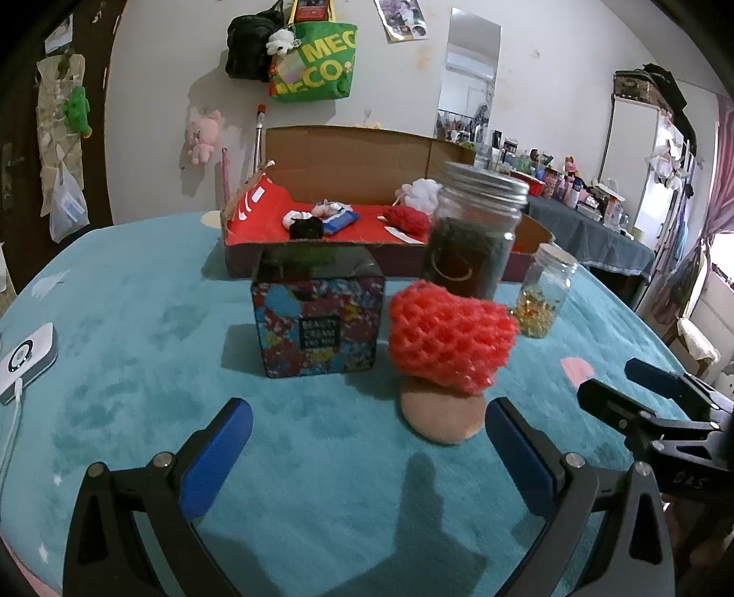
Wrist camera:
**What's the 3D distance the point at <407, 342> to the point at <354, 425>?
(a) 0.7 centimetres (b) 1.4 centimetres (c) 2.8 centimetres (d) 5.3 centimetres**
(d)

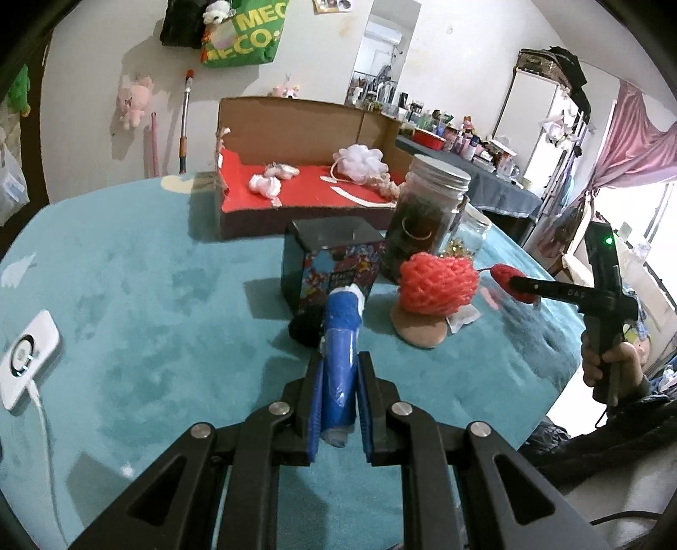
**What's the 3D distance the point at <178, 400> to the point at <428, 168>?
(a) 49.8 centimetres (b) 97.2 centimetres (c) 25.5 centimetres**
(c)

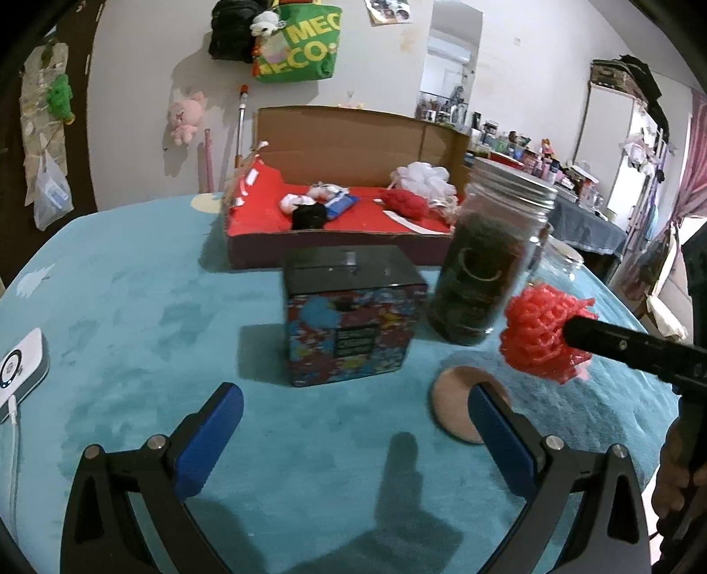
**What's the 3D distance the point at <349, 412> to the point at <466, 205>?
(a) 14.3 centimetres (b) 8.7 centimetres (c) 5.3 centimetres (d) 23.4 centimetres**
(a)

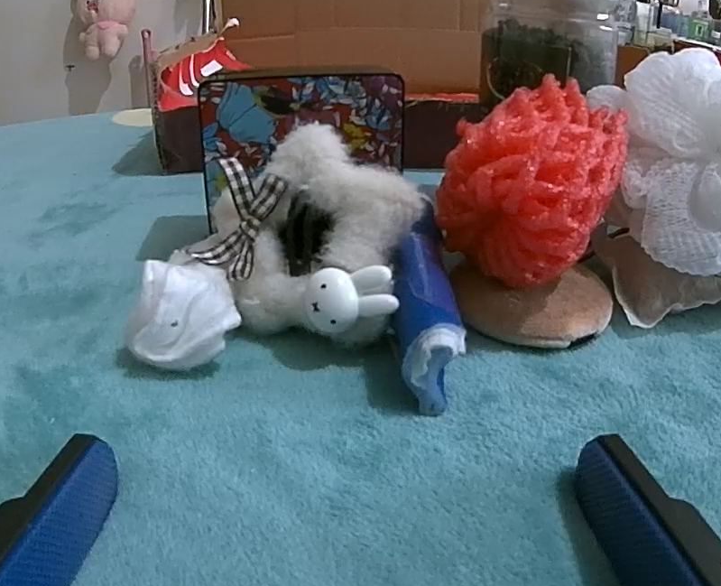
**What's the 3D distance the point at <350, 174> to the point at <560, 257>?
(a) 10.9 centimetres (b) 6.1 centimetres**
(b)

